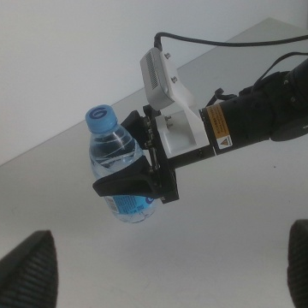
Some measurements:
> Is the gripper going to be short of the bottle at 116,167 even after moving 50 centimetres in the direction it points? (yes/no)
No
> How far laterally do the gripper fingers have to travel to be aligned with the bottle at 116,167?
52 millimetres left
